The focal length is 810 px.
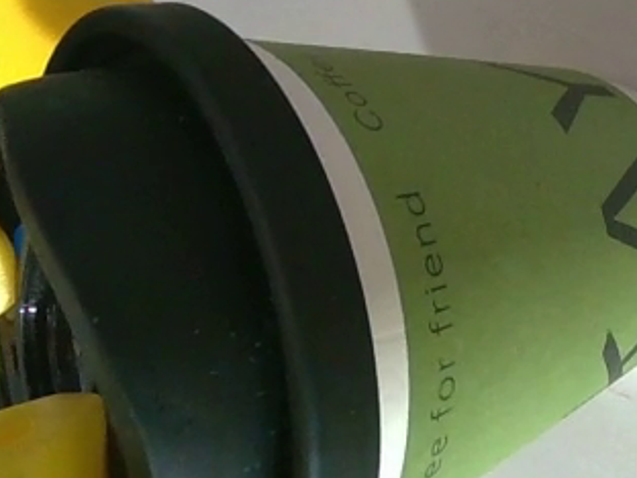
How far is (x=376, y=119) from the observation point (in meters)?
0.101

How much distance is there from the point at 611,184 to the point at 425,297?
2.00 inches

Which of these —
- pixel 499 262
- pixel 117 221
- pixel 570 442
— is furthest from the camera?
pixel 570 442

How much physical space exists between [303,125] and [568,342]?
0.055 metres

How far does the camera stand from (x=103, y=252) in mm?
82

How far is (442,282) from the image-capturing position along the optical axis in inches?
3.81

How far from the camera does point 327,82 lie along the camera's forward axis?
0.101 m

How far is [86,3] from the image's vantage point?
6.25 inches

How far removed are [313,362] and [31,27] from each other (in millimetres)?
116

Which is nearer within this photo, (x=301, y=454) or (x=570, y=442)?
(x=301, y=454)

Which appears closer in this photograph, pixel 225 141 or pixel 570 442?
pixel 225 141

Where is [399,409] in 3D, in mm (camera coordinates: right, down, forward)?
(9, 19, 92)

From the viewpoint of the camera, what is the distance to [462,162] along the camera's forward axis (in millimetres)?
106

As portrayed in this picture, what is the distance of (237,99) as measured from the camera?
0.088 m

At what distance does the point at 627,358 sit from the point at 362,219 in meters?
0.075

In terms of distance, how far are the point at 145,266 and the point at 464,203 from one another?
0.138 feet

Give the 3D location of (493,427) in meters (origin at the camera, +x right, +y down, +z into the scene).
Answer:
(0.024, 0.025, 0.110)

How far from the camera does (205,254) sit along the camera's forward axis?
84 millimetres

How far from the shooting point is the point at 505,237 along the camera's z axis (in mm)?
107

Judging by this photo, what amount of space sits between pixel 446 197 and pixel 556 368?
35mm

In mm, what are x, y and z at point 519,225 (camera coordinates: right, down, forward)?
(28, -2, 109)

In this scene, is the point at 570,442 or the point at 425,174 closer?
the point at 425,174

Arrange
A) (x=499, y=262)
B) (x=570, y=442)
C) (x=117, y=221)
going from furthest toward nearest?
(x=570, y=442)
(x=499, y=262)
(x=117, y=221)
